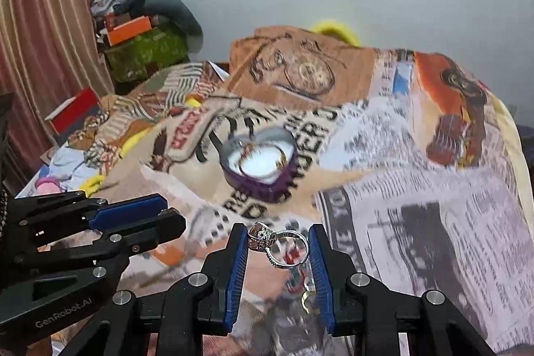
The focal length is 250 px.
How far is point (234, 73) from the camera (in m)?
0.59
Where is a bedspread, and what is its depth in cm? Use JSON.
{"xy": [410, 179], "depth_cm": 26.5}
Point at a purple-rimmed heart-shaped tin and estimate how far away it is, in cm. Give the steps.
Position in the image: (265, 192)
Edges: (225, 177), (297, 158)
Apparent size = √((297 − 225)² + (177 − 158)²) = 74 px
True size ≈ 9.4 cm
Distance from the camera = focal length × true size / apparent size = 250 × 9.4 / 74 = 31.8 cm
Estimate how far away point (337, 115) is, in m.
0.40
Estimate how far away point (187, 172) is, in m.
0.34
